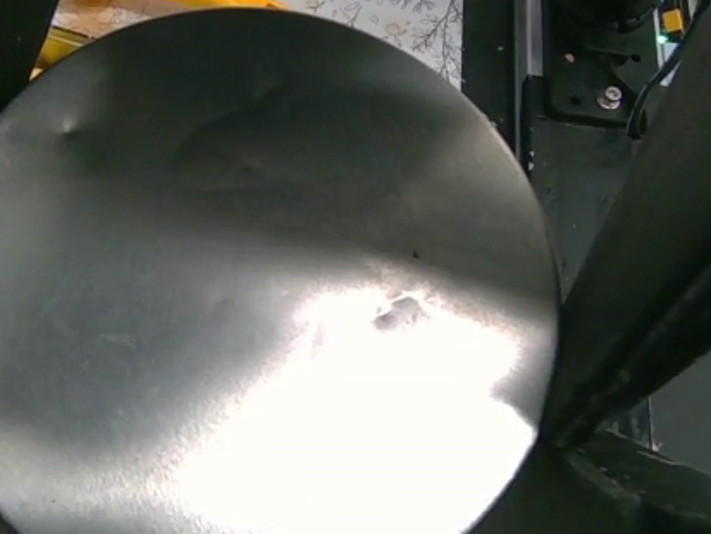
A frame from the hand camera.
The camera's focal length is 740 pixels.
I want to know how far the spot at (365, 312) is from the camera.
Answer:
9.3 cm
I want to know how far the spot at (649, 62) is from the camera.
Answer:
49.4 cm
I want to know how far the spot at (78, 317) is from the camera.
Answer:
8.7 cm
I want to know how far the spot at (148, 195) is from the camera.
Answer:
9.4 cm
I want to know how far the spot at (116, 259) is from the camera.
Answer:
9.1 cm
